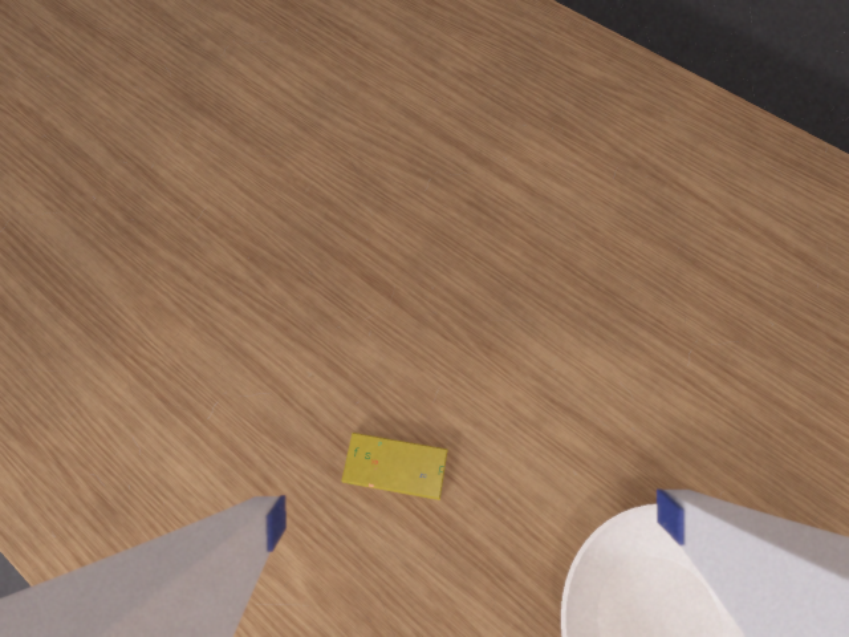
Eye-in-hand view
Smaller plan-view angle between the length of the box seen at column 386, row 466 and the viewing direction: 79°
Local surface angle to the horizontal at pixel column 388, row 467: 0°
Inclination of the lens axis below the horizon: 67°
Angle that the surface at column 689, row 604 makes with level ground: 0°
